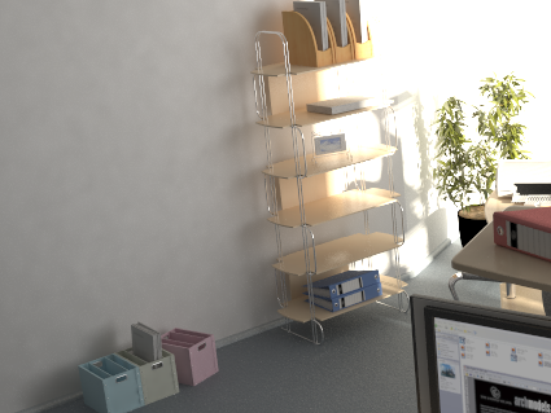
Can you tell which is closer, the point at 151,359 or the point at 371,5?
the point at 151,359

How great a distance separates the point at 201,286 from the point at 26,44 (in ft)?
4.91

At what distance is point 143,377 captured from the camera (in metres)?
5.28

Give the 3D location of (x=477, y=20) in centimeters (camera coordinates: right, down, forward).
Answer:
(121, -111, 683)

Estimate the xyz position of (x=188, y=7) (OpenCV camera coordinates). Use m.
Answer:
(-0.41, -0.94, 5.50)

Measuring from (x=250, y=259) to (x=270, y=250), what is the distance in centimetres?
13

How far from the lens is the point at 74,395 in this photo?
17.9 feet

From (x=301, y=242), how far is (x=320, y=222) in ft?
1.64

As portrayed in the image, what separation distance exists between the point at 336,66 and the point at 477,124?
1.77 m

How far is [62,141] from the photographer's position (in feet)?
17.2

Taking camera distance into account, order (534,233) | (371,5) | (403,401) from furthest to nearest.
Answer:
(371,5), (403,401), (534,233)

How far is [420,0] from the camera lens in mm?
6586

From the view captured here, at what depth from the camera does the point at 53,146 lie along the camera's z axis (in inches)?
206

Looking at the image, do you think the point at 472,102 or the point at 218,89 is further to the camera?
the point at 472,102

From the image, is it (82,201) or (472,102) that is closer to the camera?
(82,201)

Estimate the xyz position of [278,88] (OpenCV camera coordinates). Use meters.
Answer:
(0.02, -0.59, 5.79)

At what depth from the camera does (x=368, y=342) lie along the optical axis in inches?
226

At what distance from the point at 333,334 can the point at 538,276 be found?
376 cm

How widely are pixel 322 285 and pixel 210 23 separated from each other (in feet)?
4.69

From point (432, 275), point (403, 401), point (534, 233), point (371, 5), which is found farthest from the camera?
point (432, 275)

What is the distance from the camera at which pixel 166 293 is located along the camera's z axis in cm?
569

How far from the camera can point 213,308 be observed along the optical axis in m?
5.86

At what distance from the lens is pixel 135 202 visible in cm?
551
